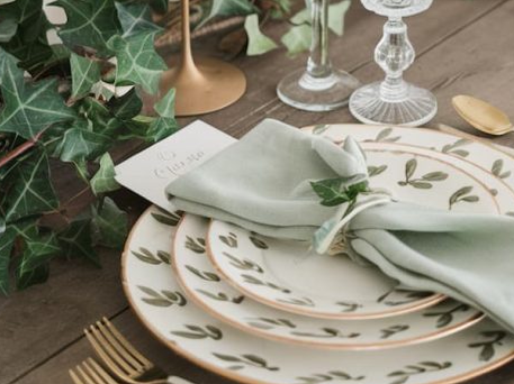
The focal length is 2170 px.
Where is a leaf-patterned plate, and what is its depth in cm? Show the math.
Position in the image: (291, 358)
Opposite edges: (126, 293), (502, 365)
Span in the image = √((502 - 126)² + (365 - 293)²) = 383 px
Actual span ≈ 22.3 cm
Depth = focal length × actual span / span in the image = 2170 × 22.3 / 383 = 126.3 cm
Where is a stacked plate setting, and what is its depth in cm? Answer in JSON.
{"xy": [336, 293], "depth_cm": 130.1}
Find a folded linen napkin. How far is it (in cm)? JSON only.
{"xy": [459, 267], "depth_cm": 130.4}
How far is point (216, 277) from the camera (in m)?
1.308
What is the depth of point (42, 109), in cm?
138.9
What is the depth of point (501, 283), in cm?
128.0
